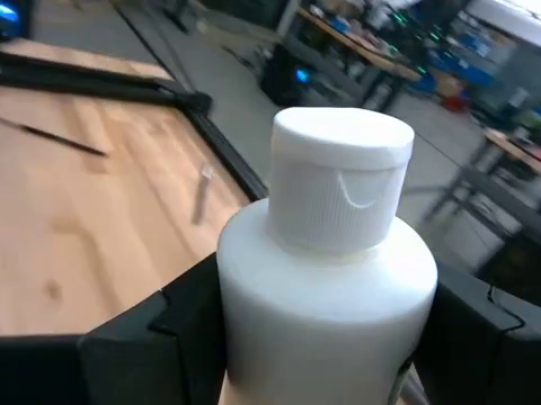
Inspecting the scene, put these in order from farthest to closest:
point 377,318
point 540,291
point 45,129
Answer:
1. point 540,291
2. point 45,129
3. point 377,318

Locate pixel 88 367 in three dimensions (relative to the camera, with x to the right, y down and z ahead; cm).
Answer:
(-1.8, 1.7, 3.8)

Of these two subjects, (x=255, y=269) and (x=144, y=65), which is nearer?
(x=255, y=269)

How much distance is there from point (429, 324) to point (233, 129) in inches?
105.59

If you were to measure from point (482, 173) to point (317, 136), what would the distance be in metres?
2.943

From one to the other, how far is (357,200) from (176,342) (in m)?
0.039

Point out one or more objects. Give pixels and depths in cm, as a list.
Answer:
- shoulder [255, 280]: 7.3 cm
- white flip cap [339, 169]: 6.4 cm

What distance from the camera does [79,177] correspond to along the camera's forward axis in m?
0.449

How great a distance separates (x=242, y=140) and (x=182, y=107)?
196.0 centimetres

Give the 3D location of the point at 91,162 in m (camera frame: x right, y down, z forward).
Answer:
(-0.228, -0.051, 0.479)

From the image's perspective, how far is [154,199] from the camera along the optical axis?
1.558 ft

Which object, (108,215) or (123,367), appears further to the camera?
(108,215)

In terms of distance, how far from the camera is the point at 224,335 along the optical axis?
3.39 inches

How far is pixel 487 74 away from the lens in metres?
4.249

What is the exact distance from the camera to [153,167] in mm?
528

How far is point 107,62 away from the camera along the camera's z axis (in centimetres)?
72.7

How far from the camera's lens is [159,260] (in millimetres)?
401

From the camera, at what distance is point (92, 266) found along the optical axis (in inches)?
14.29
